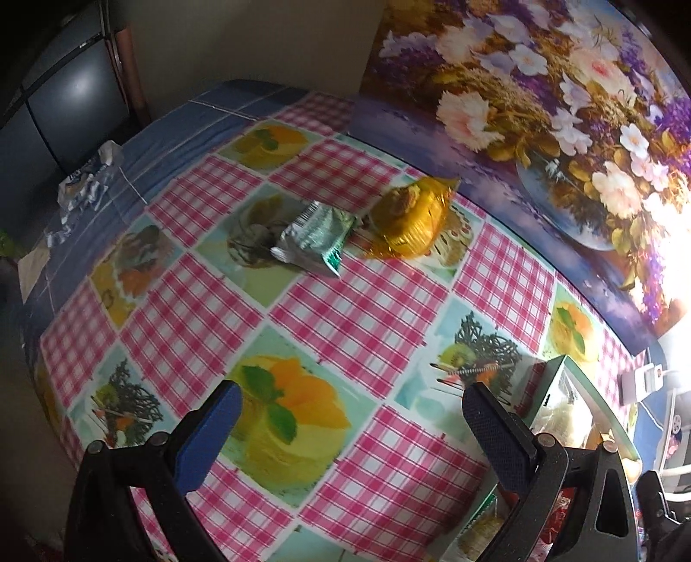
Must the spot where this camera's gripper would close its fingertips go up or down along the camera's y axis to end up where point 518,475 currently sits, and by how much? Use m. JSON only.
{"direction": "down", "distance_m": 0.018}

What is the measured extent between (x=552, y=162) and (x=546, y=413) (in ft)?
0.867

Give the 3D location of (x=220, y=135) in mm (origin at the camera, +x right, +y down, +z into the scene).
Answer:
(-207, -271, 327)

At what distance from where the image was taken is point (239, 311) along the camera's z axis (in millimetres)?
223

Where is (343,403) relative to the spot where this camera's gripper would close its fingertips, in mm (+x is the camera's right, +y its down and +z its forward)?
(-4, 44, 71)

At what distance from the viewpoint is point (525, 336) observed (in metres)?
0.235

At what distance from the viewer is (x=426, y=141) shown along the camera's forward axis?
0.923 feet

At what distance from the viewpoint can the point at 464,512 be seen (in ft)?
0.547

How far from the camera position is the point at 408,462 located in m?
0.185

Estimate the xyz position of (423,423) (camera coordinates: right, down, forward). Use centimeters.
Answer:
(6.2, 9.9, 19.9)

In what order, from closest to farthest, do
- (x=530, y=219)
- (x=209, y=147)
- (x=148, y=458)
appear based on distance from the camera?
(x=148, y=458), (x=530, y=219), (x=209, y=147)

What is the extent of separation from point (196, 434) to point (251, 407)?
138mm

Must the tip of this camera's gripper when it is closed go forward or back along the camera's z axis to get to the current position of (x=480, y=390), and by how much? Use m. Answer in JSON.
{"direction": "back", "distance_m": 0.040}

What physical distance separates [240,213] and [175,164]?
185 mm

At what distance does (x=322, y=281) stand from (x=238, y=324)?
8.5cm

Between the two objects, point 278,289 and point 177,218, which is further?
point 177,218

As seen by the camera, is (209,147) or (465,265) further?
(209,147)

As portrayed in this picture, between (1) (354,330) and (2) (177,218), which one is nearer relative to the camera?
(1) (354,330)

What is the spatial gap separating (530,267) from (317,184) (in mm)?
279

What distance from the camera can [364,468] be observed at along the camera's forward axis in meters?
0.182

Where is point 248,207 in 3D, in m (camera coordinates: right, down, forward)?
(-0.114, -0.108, 0.269)

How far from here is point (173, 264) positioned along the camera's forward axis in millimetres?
235

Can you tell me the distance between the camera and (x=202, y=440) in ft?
0.226

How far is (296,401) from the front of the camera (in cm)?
19.9

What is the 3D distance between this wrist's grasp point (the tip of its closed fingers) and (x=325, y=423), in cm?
8.9

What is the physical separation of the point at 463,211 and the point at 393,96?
0.176 meters

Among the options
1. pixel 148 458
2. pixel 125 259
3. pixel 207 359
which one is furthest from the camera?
pixel 125 259
